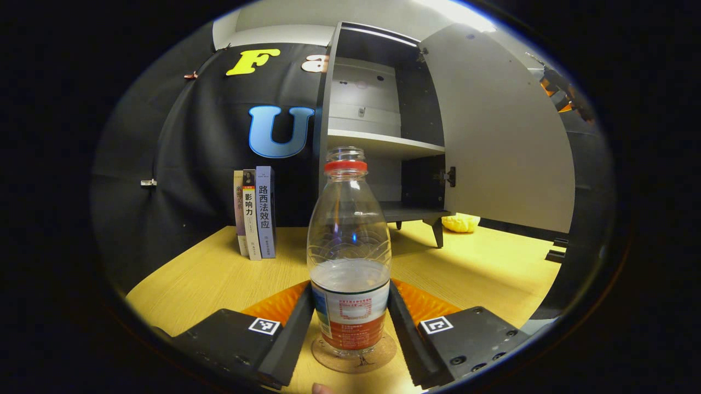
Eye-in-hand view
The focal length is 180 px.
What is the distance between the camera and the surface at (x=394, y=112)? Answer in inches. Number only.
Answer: 26.5
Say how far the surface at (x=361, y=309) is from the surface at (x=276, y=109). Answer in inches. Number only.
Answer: 35.3
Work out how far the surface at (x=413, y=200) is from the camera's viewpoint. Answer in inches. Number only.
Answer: 24.0
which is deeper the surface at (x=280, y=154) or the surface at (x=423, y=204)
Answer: surface at (x=280, y=154)
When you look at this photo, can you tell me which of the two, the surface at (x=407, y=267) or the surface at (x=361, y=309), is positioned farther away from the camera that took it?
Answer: surface at (x=407, y=267)
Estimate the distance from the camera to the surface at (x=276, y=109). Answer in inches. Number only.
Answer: 26.9
